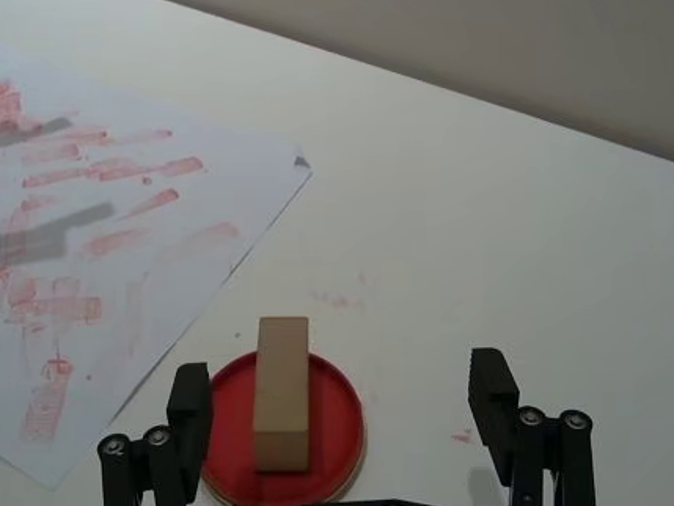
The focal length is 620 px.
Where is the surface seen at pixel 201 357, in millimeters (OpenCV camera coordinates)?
(-58, 45, 267)

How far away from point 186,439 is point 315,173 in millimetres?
211

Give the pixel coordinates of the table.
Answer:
(465, 436)

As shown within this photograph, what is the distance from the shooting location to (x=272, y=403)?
0.213 m

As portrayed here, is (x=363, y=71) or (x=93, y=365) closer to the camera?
(x=93, y=365)

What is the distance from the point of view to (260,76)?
15.62 inches

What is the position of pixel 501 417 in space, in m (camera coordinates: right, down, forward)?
(0.042, 0.042, 0.161)

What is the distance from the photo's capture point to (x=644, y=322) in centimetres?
28.4

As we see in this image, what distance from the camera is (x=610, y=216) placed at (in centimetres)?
32.2

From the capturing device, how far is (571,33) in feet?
1.115

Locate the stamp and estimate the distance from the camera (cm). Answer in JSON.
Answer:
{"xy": [282, 392], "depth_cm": 21.5}

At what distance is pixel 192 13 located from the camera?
44.3 centimetres

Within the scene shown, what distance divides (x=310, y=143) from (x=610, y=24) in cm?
17.5

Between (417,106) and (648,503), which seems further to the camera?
(417,106)

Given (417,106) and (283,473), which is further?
(417,106)

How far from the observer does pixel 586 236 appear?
0.314 meters

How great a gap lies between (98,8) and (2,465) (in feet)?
1.118

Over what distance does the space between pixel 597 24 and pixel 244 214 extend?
0.708 feet

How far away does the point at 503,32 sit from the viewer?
1.179 ft
